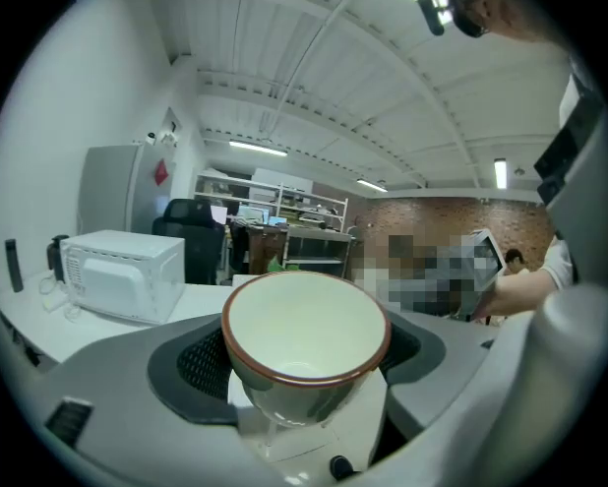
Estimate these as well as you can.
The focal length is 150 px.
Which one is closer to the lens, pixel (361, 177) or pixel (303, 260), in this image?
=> Closer: pixel (303, 260)
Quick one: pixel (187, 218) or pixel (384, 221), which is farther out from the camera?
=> Pixel (384, 221) is further.
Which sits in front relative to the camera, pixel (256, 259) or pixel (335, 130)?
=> The nearer one is pixel (256, 259).
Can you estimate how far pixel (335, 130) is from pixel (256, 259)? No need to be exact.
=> ~2.3 m
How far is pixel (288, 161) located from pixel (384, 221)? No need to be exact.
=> It's about 3.7 m.
